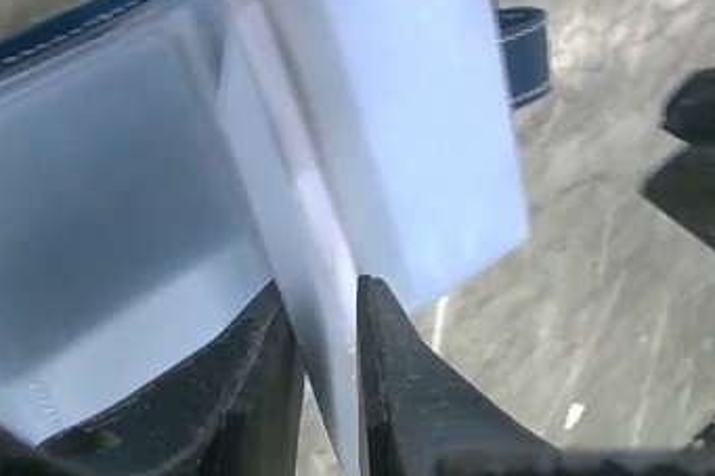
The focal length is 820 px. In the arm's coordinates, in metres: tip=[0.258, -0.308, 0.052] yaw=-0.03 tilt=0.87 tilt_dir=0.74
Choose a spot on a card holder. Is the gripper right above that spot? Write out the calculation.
Card holder: at (22, 227)
Going straight down, the gripper lands at: (307, 269)
Gap right in the picture: about -0.049 m
Gap up in the picture: about 0.017 m
Picture right, in the arm's axes = (cos(yaw), sin(yaw)) = (cos(-0.03), sin(-0.03)) = (1.000, -0.030)
Picture up, in the arm's axes = (-sin(yaw), cos(yaw)) = (0.030, 1.000)
Move = gap right * picture right + gap up * picture up = -0.049 * (1.000, -0.030) + 0.017 * (0.030, 1.000) = (-0.048, 0.018) m
New position = tip + move = (0.258, -0.308) + (-0.048, 0.018) = (0.210, -0.290) m
Length of the move = sqrt((-0.048)^2 + 0.018^2) = 0.051 m
Lined up (within 0.02 m)? 0.051 >= 0.02, so no
